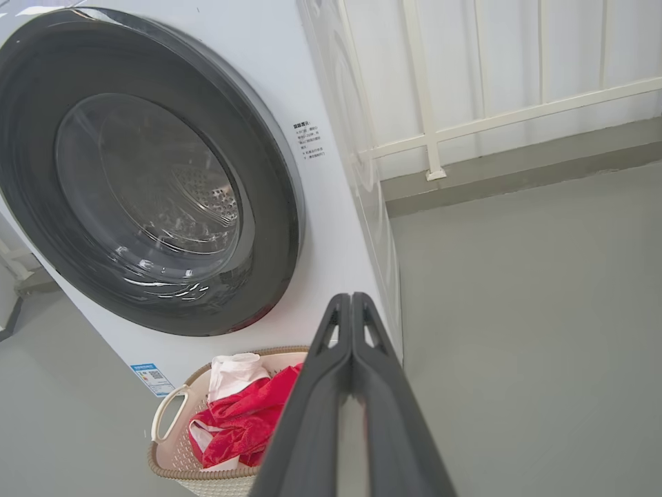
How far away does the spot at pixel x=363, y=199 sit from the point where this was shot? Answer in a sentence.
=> The spot at pixel x=363, y=199 lies at roughly 58.0 cm from the camera.
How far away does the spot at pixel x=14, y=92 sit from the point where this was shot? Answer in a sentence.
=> The spot at pixel x=14, y=92 lies at roughly 45.5 cm from the camera.
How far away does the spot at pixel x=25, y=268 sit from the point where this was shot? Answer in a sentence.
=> The spot at pixel x=25, y=268 lies at roughly 174.5 cm from the camera.
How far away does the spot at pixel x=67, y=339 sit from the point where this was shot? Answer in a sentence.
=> The spot at pixel x=67, y=339 lies at roughly 130.5 cm from the camera.
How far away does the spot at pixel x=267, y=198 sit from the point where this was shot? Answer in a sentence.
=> The spot at pixel x=267, y=198 lies at roughly 45.2 cm from the camera.
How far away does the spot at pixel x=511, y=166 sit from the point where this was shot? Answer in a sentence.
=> The spot at pixel x=511, y=166 lies at roughly 125.5 cm from the camera.
